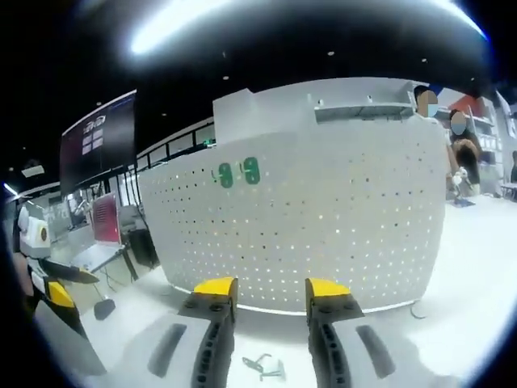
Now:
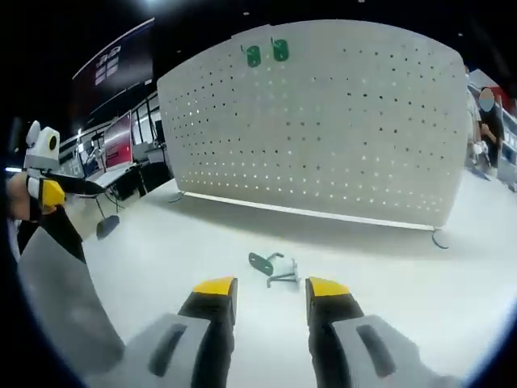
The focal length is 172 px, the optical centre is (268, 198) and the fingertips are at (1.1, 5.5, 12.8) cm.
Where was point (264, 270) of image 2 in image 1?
[256, 368]
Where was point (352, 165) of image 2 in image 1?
[329, 264]
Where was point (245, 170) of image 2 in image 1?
[228, 273]
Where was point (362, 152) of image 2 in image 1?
[337, 251]
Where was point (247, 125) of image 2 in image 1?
[224, 233]
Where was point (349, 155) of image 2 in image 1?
[325, 258]
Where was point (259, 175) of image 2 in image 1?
[240, 276]
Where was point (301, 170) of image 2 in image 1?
[279, 273]
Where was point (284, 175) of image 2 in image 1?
[264, 277]
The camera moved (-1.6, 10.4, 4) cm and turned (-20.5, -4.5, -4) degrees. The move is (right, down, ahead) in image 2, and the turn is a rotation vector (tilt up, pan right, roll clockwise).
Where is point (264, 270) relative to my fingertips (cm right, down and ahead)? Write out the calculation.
In image 1: (256, 368)
Lens distortion: too large to triangulate
Depth ~ 22.5 cm
Right of the camera ~ -0.6 cm
Down from the camera ~ 10.0 cm
From the fingertips = (right, down, depth) - fingertips = (-0.6, 10.0, 22.5) - (1.1, 5.5, 12.8) = (-1.7, 4.5, 9.7) cm
Would the fingertips close on that exact spot? no
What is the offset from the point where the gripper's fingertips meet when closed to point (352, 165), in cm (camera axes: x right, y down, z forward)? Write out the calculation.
In image 1: (329, 264)
Lens distortion: too large to triangulate
Depth ~ 25.9 cm
Right of the camera ~ 14.0 cm
Down from the camera ~ -5.6 cm
From the fingertips = (right, down, depth) - fingertips = (14.0, -5.6, 25.9) - (1.1, 5.5, 12.8) = (12.9, -11.1, 13.1) cm
Would the fingertips close on that exact spot? no
